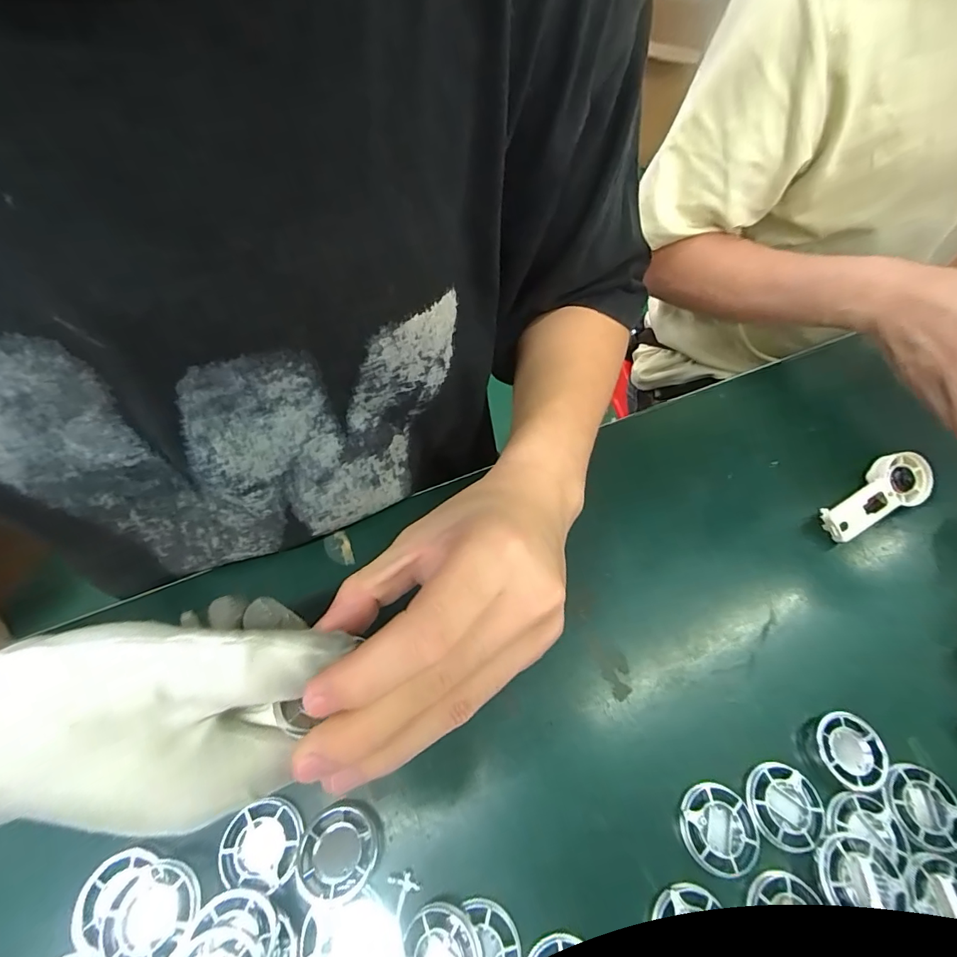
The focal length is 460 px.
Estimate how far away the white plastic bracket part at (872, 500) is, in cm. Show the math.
Opposite edges: (820, 523), (931, 465)
True size ≈ 9.3 cm
Apparent size = √((931 - 820)² + (523 - 465)²) = 125 px
Distance = focal length × true size / apparent size = 460 × 9.3 / 125 = 34.2 cm
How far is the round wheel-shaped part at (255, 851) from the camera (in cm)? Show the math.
Opposite edges: (268, 798), (268, 893)
True size ≈ 4.7 cm
Apparent size = 893 - 798 = 95 px
Distance = focal length × true size / apparent size = 460 × 4.7 / 95 = 22.8 cm
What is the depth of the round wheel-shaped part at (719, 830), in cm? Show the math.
Opposite edges: (719, 784), (719, 877)
True size ≈ 4.9 cm
Apparent size = 877 - 784 = 93 px
Distance = focal length × true size / apparent size = 460 × 4.9 / 93 = 24.2 cm
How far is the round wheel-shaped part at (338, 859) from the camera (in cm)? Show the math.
Opposite edges: (340, 802), (340, 904)
True size ≈ 5.0 cm
Apparent size = 904 - 802 = 102 px
Distance = focal length × true size / apparent size = 460 × 5.0 / 102 = 22.5 cm
